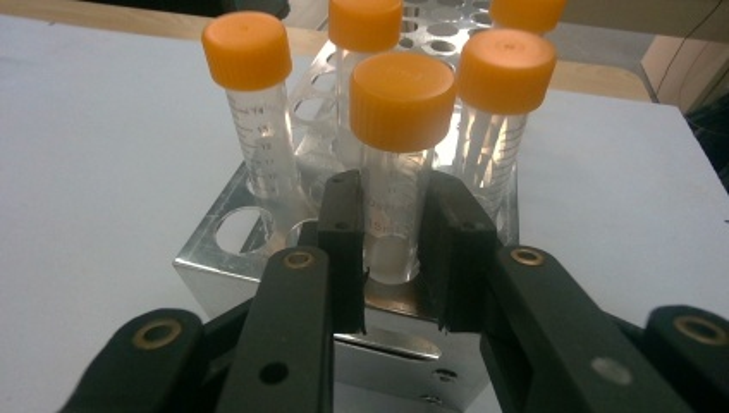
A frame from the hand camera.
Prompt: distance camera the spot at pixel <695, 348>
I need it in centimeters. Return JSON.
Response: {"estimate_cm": 5.4}

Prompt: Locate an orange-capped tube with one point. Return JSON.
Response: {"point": [396, 172]}

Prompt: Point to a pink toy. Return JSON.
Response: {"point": null}

